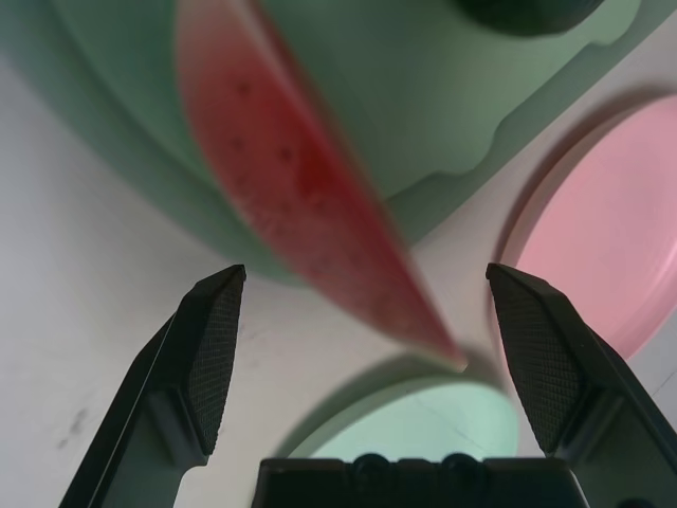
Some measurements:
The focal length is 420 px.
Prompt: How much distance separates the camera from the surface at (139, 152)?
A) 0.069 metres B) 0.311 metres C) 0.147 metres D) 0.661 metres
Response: C

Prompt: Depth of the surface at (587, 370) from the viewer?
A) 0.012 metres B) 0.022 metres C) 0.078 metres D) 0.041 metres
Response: C

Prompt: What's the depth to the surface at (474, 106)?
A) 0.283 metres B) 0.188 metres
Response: B

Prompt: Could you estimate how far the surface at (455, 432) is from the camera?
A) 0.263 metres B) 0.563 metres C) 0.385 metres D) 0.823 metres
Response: A

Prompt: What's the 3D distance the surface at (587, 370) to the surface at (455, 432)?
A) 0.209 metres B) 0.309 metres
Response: A

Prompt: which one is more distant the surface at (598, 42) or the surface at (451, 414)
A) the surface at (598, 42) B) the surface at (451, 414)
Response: B

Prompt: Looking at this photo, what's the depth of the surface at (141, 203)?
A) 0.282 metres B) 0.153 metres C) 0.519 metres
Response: B

